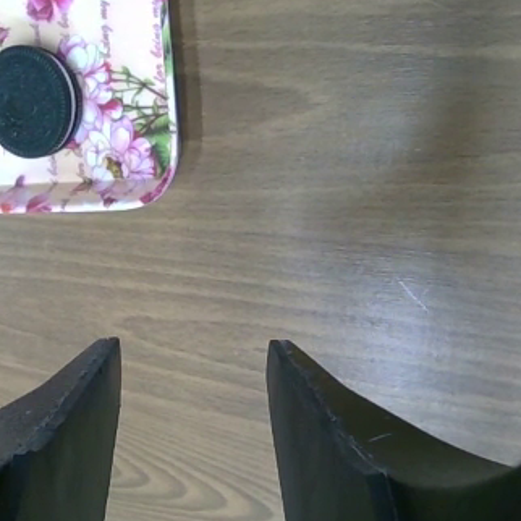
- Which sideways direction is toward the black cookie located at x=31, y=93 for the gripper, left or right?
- left
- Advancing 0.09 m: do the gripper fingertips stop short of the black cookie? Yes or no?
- yes
